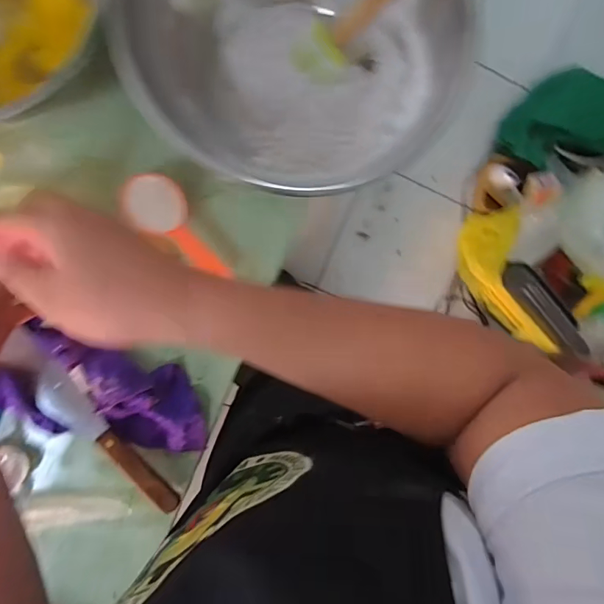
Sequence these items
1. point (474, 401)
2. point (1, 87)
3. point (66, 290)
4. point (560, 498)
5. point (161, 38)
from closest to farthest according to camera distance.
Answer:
point (560, 498) → point (66, 290) → point (474, 401) → point (161, 38) → point (1, 87)

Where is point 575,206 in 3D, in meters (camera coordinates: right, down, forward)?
(0.738, -0.261, 1.169)

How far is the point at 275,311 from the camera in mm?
268

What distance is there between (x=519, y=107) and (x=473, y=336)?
1395mm

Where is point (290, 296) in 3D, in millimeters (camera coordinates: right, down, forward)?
(-7, -4, 270)

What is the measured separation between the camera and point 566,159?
117.5 cm

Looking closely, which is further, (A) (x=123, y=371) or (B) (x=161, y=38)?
(A) (x=123, y=371)

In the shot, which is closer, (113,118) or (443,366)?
(443,366)

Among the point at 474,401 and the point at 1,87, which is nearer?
the point at 474,401

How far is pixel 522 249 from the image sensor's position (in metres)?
1.094

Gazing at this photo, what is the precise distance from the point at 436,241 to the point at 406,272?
5.14 inches

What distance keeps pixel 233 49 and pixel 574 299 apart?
113.2 cm

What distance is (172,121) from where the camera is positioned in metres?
0.393

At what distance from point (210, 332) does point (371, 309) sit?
9.8 centimetres

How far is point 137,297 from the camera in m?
0.239

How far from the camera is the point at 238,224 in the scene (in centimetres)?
51.8

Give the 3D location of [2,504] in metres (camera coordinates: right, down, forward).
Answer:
(-0.221, 0.148, 0.347)

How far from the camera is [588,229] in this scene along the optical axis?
3.809 ft

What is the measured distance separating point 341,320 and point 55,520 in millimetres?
421

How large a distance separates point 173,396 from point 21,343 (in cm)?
15.7

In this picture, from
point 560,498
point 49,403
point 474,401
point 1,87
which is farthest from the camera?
point 49,403

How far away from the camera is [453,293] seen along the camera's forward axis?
1312mm

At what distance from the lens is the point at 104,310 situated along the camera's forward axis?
237mm
